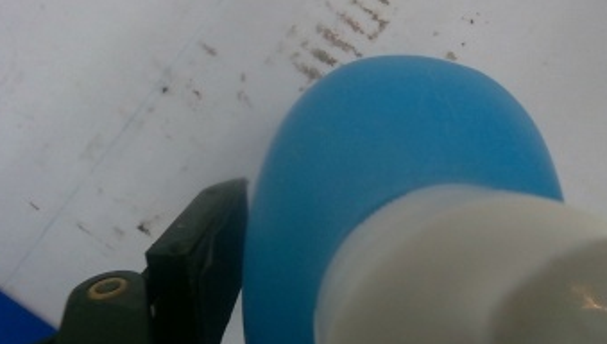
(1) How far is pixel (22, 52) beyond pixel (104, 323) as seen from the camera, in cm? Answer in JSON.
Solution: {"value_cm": 14.8}
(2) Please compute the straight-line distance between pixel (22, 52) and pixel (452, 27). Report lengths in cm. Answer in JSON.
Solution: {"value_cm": 22.9}
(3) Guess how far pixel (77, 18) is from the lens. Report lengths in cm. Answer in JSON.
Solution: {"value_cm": 20.9}
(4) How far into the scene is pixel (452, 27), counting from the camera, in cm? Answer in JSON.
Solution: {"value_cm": 21.4}
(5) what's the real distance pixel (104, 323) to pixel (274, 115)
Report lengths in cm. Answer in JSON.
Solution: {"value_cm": 16.3}
